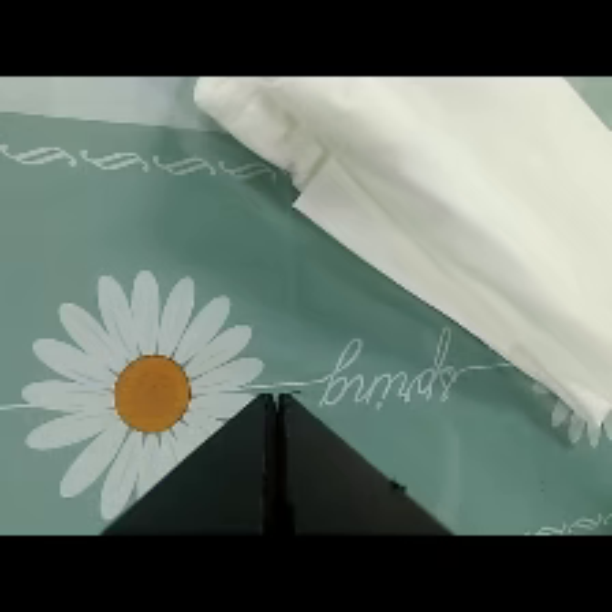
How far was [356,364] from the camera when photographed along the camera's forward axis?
1.227ft

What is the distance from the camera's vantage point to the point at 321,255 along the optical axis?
0.367m

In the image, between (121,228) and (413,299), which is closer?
(121,228)

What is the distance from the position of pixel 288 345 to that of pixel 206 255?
2.59 inches

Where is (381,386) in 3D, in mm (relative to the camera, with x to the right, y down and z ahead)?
(56, 40, 381)

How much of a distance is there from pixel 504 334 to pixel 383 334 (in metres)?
0.088

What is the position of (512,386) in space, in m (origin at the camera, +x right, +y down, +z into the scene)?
(0.148, 0.046, 0.428)

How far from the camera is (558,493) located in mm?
442

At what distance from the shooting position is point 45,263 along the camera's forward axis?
300mm

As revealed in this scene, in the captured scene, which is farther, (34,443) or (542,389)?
(542,389)

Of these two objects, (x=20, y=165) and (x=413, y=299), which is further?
(x=413, y=299)

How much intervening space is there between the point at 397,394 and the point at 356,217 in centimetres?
10.7

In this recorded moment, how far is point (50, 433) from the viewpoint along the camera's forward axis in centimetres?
29.8

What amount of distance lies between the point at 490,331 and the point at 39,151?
0.920ft

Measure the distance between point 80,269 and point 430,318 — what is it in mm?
207

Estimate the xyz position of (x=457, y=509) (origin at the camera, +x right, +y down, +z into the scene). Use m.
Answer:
(0.106, 0.119, 0.403)

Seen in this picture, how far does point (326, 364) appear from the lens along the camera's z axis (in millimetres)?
365

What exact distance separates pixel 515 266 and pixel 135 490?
9.65 inches

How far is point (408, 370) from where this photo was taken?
0.390m

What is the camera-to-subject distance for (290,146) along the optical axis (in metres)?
0.360

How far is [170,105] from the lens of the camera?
0.330 meters
